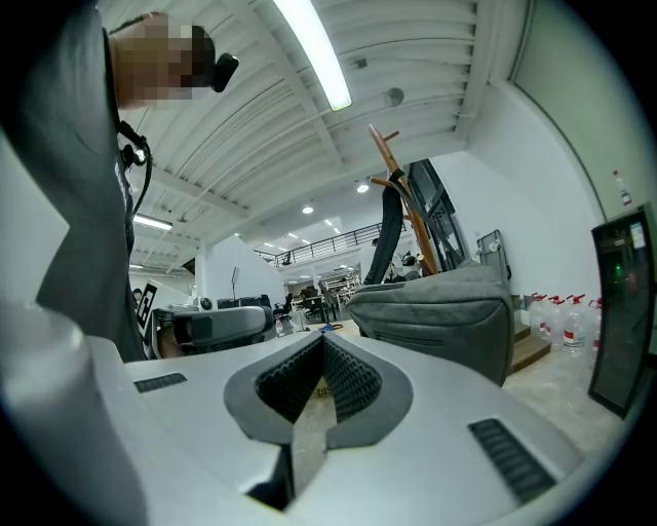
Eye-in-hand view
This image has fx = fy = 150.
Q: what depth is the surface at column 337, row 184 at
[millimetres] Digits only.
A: 2185
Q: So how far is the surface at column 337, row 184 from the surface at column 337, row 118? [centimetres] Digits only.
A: 92.2
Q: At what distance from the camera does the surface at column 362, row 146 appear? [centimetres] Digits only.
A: 180.4
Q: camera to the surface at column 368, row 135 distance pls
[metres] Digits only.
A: 1.627
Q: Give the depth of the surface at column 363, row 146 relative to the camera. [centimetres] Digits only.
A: 180.5
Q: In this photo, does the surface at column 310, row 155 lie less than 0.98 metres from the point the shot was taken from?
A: No
